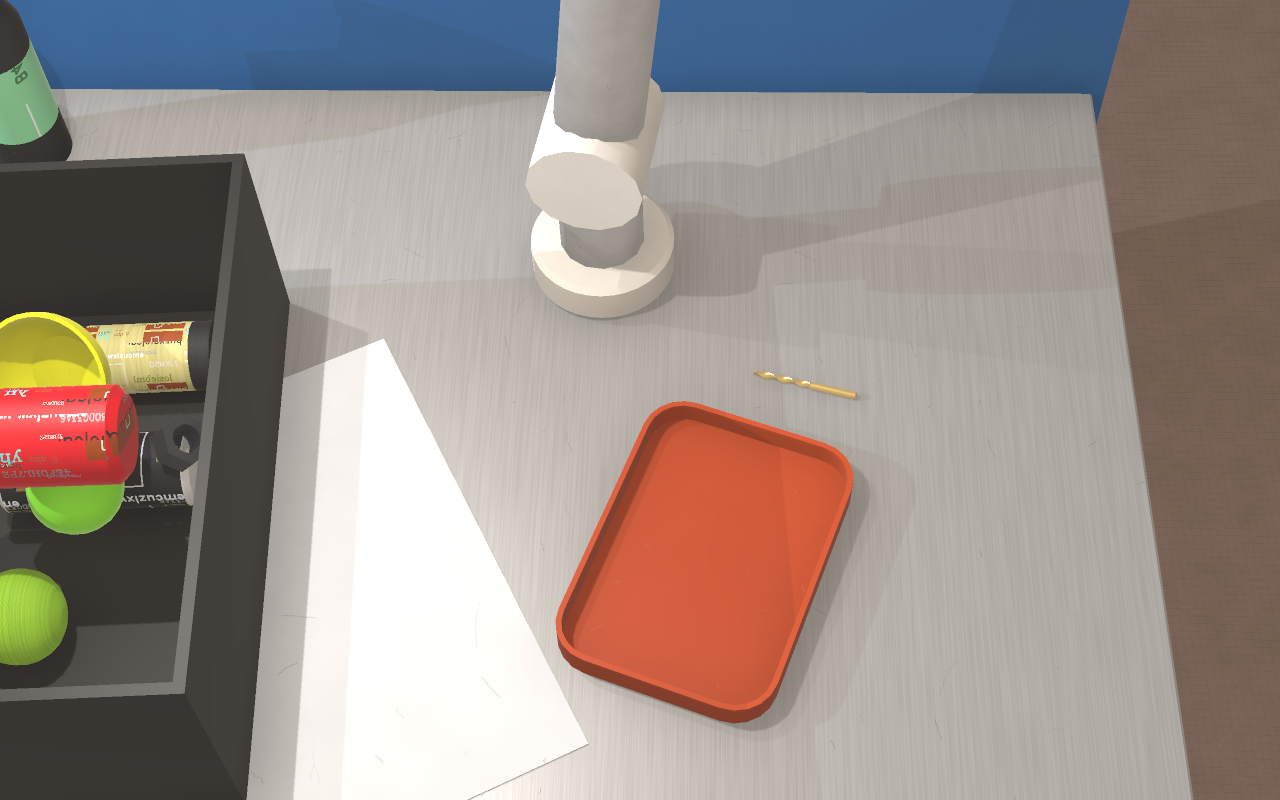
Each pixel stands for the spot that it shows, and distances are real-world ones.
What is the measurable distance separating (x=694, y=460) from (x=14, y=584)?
1.526 feet

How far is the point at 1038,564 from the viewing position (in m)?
1.252

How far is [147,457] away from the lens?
125.1 cm

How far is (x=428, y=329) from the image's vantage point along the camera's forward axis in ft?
4.509

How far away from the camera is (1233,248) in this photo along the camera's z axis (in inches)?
85.31

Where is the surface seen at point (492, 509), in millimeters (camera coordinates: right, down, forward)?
(-104, 77, 1287)

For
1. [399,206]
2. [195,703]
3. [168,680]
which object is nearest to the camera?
[195,703]

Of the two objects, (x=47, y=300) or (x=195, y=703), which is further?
(x=47, y=300)

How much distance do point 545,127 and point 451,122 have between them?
241 millimetres

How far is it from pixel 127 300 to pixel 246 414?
8.25 inches

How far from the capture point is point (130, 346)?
130.6 cm

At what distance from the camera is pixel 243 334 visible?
4.009ft

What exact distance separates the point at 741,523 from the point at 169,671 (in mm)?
399

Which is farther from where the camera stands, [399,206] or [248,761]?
[399,206]

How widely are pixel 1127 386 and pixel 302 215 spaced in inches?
25.32

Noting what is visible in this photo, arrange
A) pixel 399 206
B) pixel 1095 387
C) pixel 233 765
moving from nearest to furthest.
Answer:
pixel 233 765 < pixel 1095 387 < pixel 399 206

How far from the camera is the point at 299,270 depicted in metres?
1.408

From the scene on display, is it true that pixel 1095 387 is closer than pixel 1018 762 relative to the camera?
No

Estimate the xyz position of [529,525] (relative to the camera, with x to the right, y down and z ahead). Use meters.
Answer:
(-0.077, 0.088, 1.279)

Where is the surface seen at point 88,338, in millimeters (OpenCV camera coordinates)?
(-352, -39, 1170)

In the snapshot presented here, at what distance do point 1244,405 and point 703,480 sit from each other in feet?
3.225

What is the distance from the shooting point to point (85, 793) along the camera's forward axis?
114.4 centimetres

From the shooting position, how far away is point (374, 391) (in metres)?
1.343
